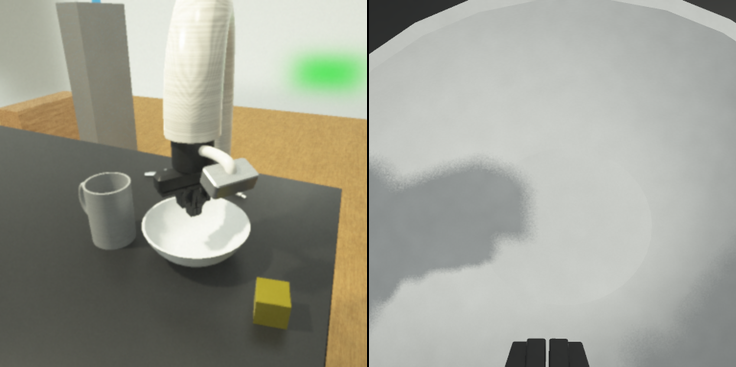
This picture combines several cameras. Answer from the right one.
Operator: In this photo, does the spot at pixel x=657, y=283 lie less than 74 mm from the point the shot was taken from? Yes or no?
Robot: No
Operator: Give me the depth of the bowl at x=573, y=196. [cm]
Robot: Approx. 15.1 cm
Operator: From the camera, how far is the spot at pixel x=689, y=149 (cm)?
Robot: Approx. 13.4 cm
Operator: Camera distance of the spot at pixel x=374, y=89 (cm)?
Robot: Approx. 9.7 cm
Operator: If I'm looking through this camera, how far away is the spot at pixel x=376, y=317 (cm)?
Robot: Approx. 13.7 cm
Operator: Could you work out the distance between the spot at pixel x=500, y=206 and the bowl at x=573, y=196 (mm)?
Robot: Approx. 29 mm
